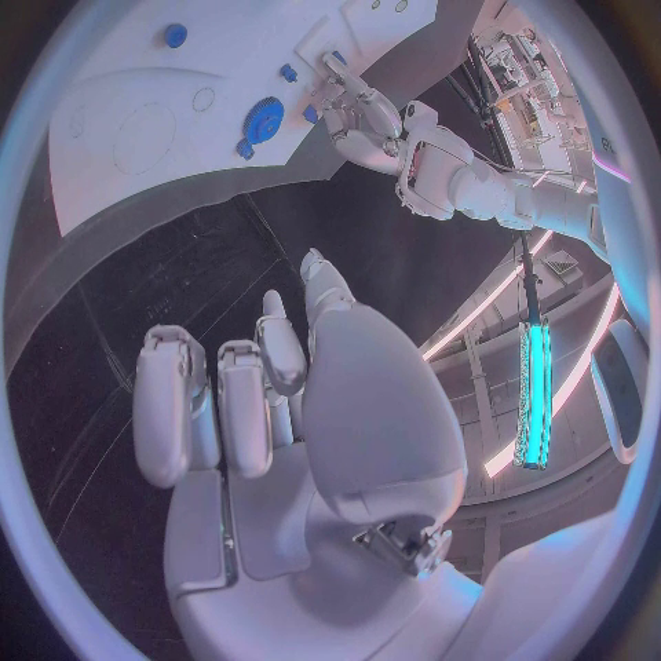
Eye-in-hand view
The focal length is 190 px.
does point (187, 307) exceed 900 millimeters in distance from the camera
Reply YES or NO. NO
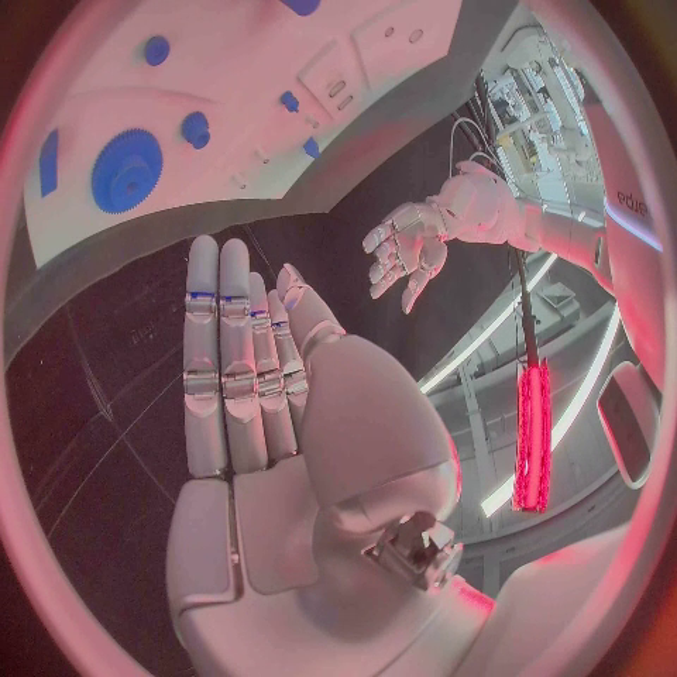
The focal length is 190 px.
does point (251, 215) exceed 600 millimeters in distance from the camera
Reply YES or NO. NO
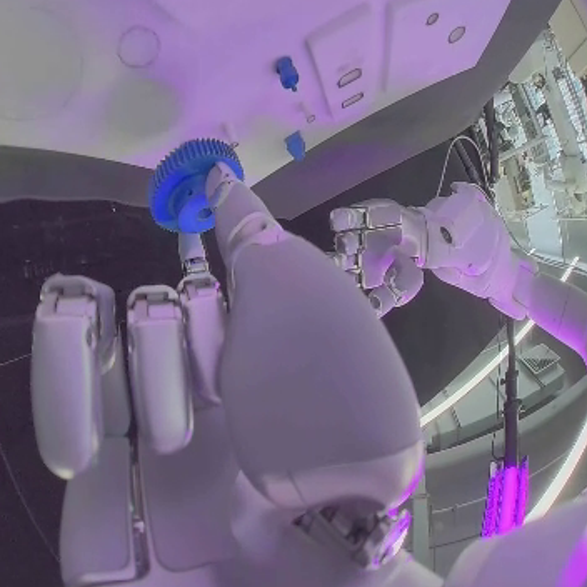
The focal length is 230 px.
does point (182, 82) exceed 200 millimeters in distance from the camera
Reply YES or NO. NO
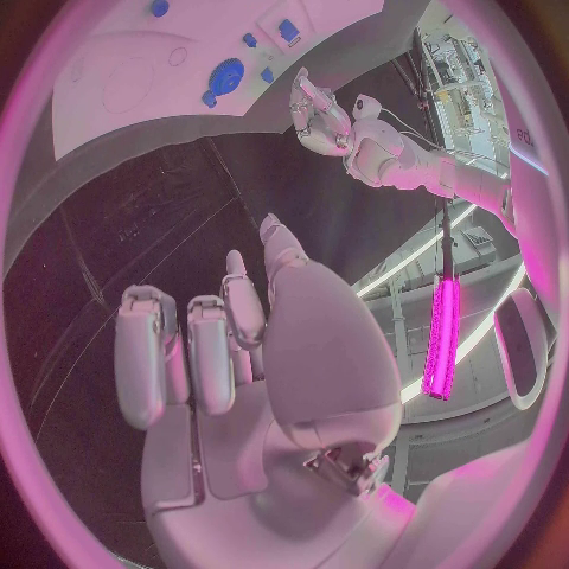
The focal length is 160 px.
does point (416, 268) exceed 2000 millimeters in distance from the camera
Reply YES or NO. YES
